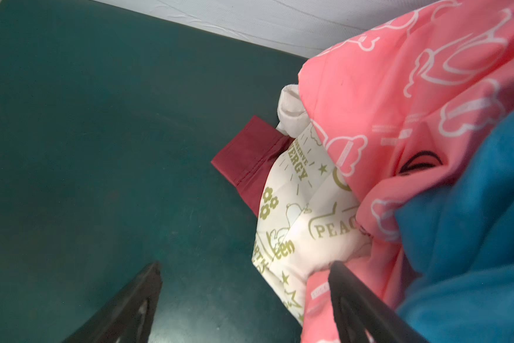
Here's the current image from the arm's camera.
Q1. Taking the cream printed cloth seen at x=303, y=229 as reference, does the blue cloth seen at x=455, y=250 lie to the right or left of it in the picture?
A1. Right

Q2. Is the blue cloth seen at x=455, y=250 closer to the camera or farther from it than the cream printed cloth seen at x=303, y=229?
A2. Closer

